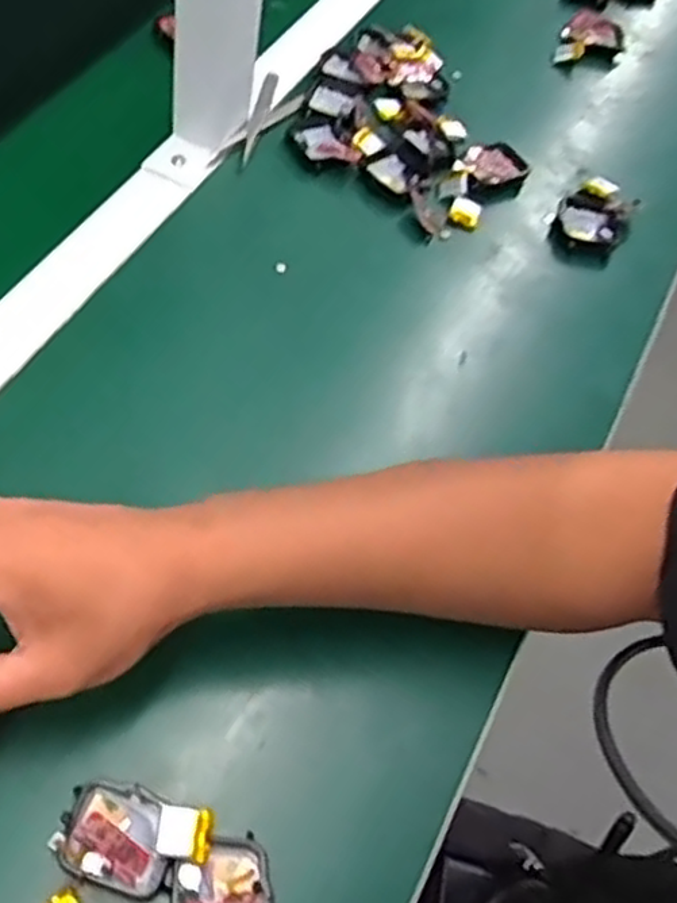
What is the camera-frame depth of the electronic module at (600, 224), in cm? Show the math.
Opposite edges: (601, 176), (572, 251)
Real size parallel to the image plane ≈ 5.5 cm
Apparent size = √((601 - 572)² + (251 - 176)²) = 80 px
Focal length ≈ 860 px
Distance = focal length · real size / apparent size = 860 · 5.5 / 80 = 59.1 cm
